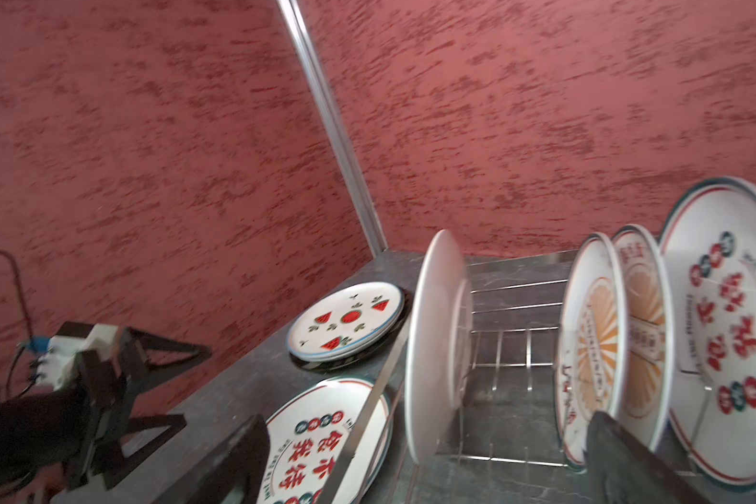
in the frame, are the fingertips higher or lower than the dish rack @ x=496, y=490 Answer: higher
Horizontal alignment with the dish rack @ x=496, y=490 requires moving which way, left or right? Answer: right
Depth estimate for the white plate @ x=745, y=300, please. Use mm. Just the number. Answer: 213
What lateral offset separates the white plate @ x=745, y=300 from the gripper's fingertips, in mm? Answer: 216 to the right
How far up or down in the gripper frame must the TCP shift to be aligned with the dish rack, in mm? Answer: 226 down
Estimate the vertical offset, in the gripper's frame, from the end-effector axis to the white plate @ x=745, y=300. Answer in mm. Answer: 37 down
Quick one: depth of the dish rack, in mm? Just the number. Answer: 292
